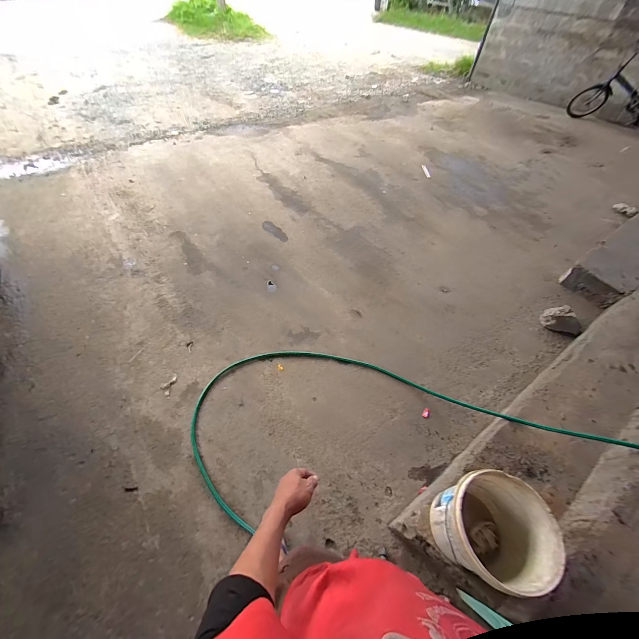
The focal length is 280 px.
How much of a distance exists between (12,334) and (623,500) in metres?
3.464

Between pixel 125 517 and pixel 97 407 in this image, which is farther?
pixel 97 407

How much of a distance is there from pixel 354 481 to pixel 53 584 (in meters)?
1.321

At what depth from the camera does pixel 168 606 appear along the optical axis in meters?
1.086

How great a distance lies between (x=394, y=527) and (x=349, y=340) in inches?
42.19

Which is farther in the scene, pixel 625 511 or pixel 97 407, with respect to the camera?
pixel 97 407

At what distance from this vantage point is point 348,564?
412 mm

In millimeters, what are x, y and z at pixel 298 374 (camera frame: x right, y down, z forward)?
(-128, 340, 1716)

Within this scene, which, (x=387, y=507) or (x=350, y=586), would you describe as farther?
(x=387, y=507)

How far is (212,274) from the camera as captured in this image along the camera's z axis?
7.648 feet

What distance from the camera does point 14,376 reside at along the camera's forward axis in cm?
171.0

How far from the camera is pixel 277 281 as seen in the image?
7.462 ft

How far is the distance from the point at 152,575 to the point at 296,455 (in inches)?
28.82

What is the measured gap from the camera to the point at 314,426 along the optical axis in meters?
1.519

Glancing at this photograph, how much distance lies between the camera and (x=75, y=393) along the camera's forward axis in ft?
5.312

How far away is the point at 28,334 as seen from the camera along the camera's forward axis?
1.941m

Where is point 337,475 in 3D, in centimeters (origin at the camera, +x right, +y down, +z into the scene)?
(9.0, 77.6, 137.3)

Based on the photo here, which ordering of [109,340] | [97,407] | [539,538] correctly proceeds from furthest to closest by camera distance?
[109,340] → [97,407] → [539,538]

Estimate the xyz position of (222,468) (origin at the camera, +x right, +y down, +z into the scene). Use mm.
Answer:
(-486, 751, 1386)

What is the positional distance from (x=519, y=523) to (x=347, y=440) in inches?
29.50

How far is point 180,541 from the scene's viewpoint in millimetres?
1205

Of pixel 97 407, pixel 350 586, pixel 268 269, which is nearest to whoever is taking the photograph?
pixel 350 586

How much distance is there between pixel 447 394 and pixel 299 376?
90.3 centimetres
